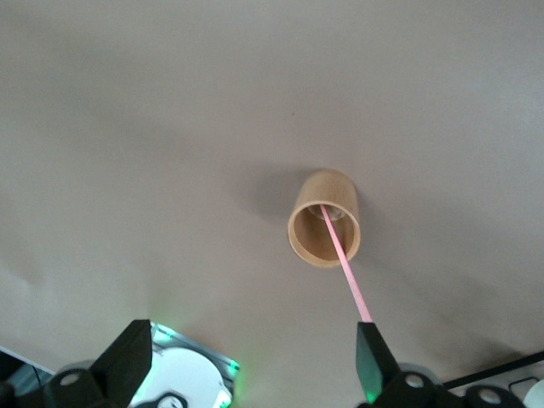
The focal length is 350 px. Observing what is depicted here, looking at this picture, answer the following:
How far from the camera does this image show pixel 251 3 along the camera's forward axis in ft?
1.382

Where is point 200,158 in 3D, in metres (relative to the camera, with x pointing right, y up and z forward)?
(-0.104, 0.067, 0.509)

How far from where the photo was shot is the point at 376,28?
40.4cm

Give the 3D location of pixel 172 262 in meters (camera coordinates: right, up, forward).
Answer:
(-0.166, -0.098, 0.588)

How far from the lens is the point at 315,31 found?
0.419m

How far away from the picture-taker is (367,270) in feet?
1.715

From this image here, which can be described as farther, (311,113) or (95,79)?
(95,79)

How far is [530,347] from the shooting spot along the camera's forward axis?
1.691ft

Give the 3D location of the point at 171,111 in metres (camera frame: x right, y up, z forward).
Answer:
(-0.141, 0.130, 0.491)

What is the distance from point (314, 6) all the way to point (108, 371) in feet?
1.396

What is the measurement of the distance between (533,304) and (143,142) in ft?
2.020

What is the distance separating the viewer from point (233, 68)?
453 millimetres

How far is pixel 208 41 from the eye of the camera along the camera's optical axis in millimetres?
447

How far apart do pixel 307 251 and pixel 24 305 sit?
627mm

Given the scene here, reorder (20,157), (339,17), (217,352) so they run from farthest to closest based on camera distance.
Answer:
(217,352)
(20,157)
(339,17)

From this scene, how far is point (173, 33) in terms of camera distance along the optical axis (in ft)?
1.484

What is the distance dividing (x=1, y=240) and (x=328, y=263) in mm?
613

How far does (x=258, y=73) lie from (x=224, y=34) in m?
0.063

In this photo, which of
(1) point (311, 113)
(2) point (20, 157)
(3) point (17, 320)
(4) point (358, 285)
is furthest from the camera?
(3) point (17, 320)

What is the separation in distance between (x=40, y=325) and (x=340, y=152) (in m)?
0.688

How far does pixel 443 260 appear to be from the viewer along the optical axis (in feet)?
1.617

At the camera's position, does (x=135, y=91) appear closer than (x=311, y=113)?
No

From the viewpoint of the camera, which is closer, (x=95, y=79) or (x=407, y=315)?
(x=95, y=79)
